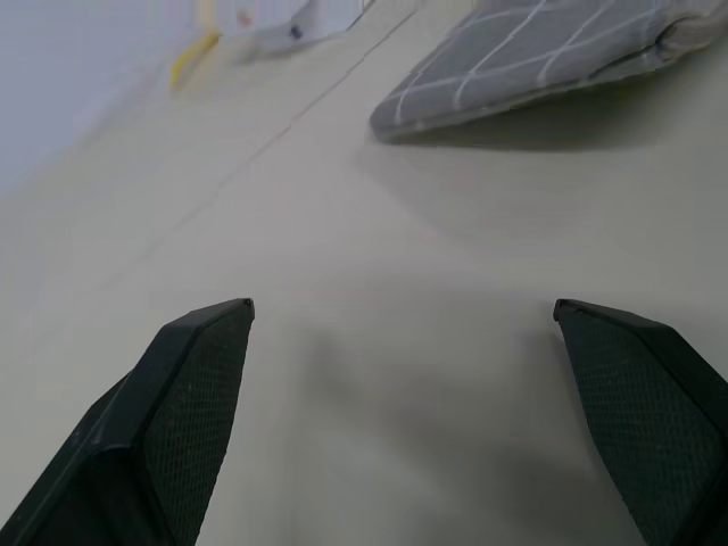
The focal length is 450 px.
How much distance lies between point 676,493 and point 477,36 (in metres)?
0.17

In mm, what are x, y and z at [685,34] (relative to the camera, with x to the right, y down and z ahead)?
(79, -59, 110)

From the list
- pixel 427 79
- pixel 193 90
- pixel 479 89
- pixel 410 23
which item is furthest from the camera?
pixel 193 90

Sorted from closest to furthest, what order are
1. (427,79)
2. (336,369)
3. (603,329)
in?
(603,329) < (336,369) < (427,79)

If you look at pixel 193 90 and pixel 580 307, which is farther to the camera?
pixel 193 90

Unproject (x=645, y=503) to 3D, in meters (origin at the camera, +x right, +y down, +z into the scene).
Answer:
(0.044, 0.036, 0.069)

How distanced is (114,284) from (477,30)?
0.688 feet

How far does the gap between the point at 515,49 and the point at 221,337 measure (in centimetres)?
13.3

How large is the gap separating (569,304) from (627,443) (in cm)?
3.0

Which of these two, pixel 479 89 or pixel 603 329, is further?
pixel 479 89

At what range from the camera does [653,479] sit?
0.07m

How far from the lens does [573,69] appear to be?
12.0cm

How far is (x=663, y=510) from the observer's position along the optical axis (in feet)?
0.21

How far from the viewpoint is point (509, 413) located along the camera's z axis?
9.6 cm

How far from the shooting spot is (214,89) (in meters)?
0.39

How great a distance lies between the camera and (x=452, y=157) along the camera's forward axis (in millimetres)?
164

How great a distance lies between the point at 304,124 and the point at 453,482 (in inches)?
8.20

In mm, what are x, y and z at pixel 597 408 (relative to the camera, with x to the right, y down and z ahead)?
(43, 25, 82)

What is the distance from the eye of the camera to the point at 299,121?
25.4 centimetres

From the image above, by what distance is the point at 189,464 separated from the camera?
0.07 m

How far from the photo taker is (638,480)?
0.233 ft
